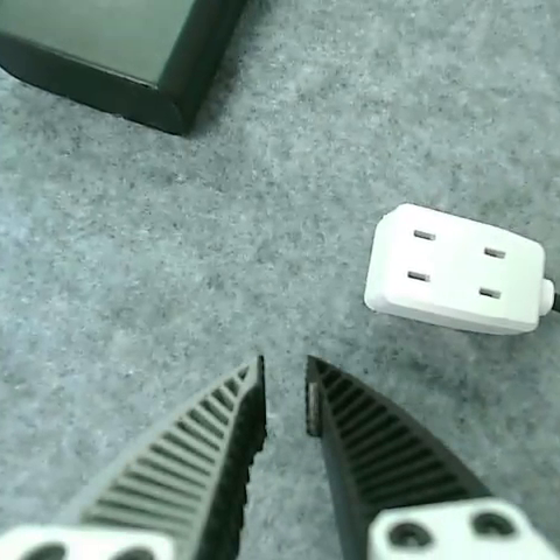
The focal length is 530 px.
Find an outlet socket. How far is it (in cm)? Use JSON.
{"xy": [455, 271], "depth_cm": 14.9}
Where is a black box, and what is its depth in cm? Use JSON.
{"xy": [113, 48], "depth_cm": 15.3}
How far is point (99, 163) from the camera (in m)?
0.171
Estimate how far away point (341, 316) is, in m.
0.166
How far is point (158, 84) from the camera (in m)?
0.152
